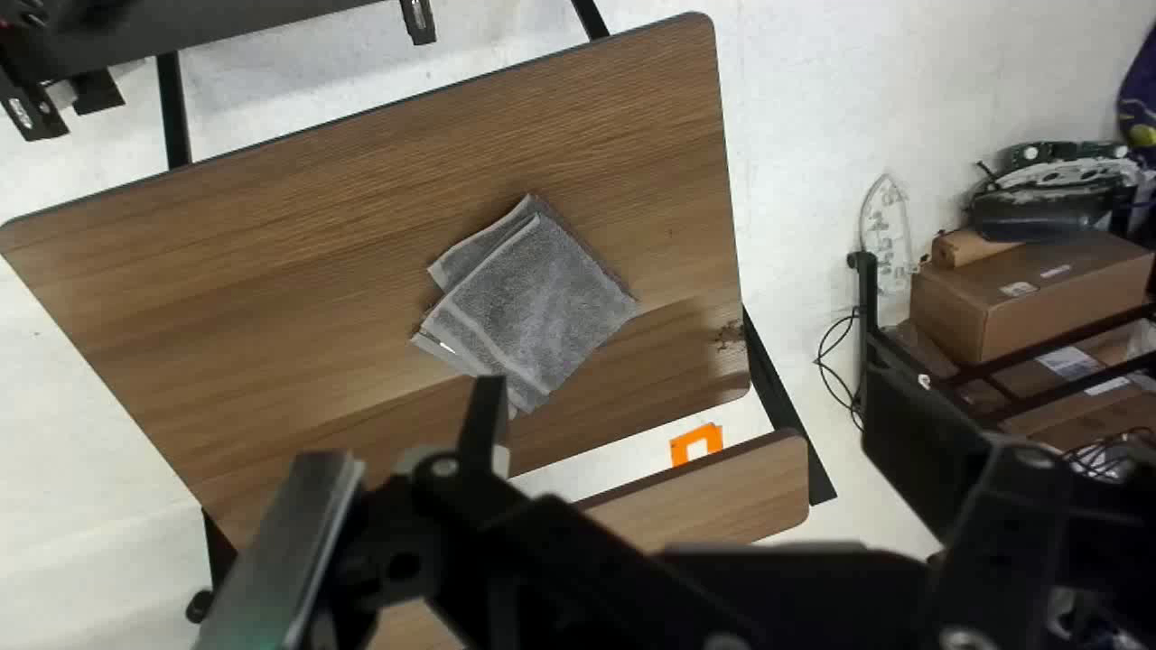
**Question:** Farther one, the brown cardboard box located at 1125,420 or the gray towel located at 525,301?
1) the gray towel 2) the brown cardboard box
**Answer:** 2

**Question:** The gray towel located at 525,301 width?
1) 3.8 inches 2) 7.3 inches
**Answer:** 2

